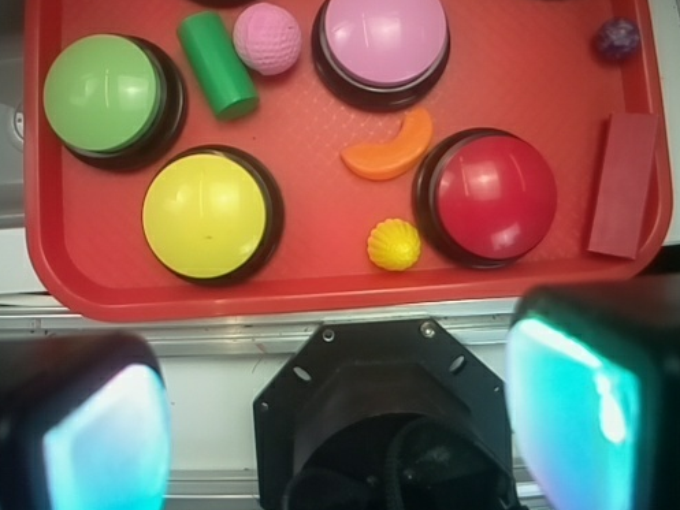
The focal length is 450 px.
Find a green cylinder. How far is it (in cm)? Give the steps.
Location: (218, 64)
Edge pixels: (193, 16), (241, 115)
Size in pixels = √((241 - 193)² + (115 - 16)²) = 110 px
Real size ≈ 6.5 cm
Distance from the camera = focal length × real size / size in pixels = 450 × 6.5 / 110 = 26.6 cm
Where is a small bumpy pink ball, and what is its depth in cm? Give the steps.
Location: (267, 38)
Edge pixels: (236, 23), (298, 54)
Size in pixels = √((298 - 236)² + (54 - 23)²) = 69 px
Real size ≈ 4.0 cm
Distance from the camera = focal length × real size / size in pixels = 450 × 4.0 / 69 = 26.1 cm
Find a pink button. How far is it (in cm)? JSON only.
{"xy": [385, 30], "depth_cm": 26.0}
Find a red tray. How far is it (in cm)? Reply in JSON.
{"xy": [62, 260], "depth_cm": 27.7}
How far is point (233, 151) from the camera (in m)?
0.275
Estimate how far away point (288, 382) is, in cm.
26.6
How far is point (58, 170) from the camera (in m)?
0.282
